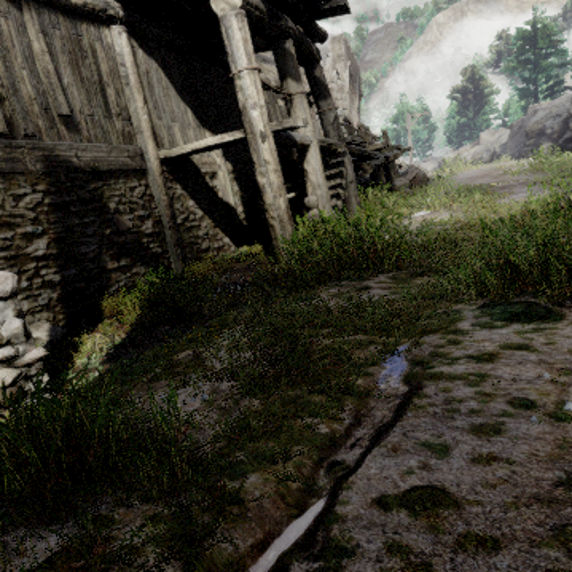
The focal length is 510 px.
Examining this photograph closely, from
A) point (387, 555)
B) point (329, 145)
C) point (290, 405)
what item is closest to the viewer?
point (387, 555)

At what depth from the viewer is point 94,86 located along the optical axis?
818cm

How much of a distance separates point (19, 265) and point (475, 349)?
5.27 metres

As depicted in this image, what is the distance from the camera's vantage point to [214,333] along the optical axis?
4.96m

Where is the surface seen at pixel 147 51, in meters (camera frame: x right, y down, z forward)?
(-2.65, -4.34, 9.71)

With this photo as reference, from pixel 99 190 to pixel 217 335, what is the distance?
4.07 m

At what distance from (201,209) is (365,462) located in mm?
8605

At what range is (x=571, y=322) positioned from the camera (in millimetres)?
3808

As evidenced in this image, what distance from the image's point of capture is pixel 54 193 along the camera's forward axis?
22.3 ft

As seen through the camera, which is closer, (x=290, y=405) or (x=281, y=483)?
(x=281, y=483)

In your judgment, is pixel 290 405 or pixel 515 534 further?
pixel 290 405

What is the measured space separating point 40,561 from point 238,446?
1060 millimetres

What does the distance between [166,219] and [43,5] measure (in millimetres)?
3615

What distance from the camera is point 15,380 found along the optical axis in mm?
3969

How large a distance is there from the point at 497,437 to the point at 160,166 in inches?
316

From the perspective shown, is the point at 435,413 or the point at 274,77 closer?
the point at 435,413

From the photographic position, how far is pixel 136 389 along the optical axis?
154 inches

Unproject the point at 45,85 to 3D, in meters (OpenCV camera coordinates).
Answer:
(-3.41, -2.80, 7.10)

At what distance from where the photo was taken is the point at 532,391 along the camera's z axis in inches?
115

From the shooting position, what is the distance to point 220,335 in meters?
5.07

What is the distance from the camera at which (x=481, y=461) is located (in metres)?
2.34

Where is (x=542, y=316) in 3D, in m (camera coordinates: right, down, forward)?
(1.90, 0.25, 4.04)

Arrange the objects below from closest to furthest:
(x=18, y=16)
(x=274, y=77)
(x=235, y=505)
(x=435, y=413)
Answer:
(x=235, y=505) → (x=435, y=413) → (x=18, y=16) → (x=274, y=77)
